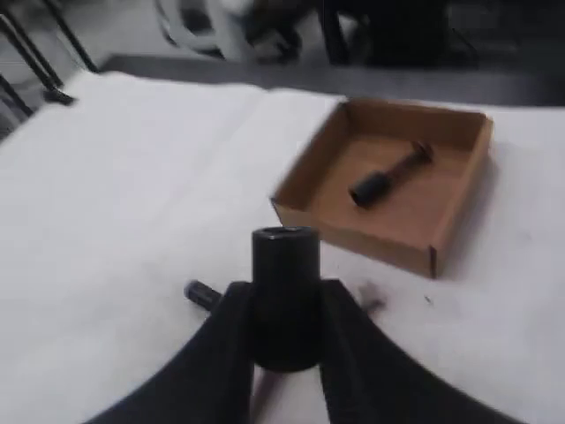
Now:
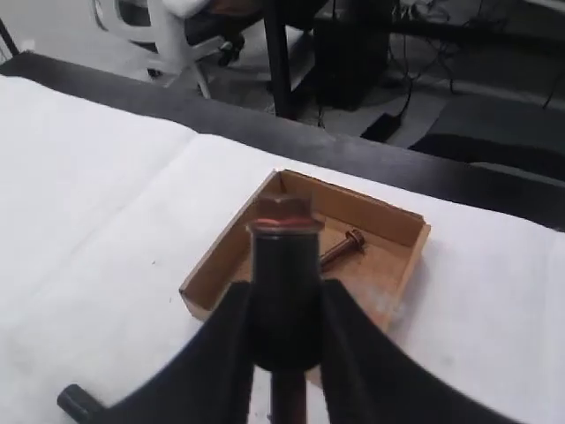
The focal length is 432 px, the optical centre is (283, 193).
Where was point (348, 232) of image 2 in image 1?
[414, 141]
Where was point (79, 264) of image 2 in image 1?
[182, 198]
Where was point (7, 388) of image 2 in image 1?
[138, 288]
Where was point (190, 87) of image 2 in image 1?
hidden
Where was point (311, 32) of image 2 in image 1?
[365, 19]
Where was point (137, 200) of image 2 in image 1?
[222, 146]
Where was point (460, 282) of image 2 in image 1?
[529, 168]
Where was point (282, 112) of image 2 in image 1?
hidden
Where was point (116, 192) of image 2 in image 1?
[204, 143]
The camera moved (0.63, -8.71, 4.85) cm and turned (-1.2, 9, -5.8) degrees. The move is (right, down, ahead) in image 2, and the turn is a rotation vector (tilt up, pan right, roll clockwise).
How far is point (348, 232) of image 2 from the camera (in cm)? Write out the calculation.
In image 1: (414, 141)
Lens distortion: small
With the camera's turn undone = (414, 141) rotated by (1.2, -9, 5.8) degrees = (348, 143)
Disparity in y = 143 - 232 = -89 px
Pixels from centre = 143 - 193 = -50 px
Depth = (focal length * move down - pixels from centre * move ahead) / disparity = (432 * (-8.71) - (-50) * 4.85) / (-89) = (-3762.72 - (-242.5)) / (-89) = -3520.22 / (-89) = 39.6 cm
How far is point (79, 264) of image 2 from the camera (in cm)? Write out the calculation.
In image 1: (182, 198)
Lens distortion: small
With the camera's turn undone = (182, 198) rotated by (1.2, -9, 5.8) degrees = (108, 175)
Disparity in y = 175 - 264 = -89 px
Pixels from centre = 175 - 193 = -18 px
Depth = (focal length * move down - pixels from centre * move ahead) / disparity = (432 * (-8.71) - (-18) * 4.85) / (-89) = (-3762.72 - (-87.3)) / (-89) = -3675.42 / (-89) = 41.3 cm
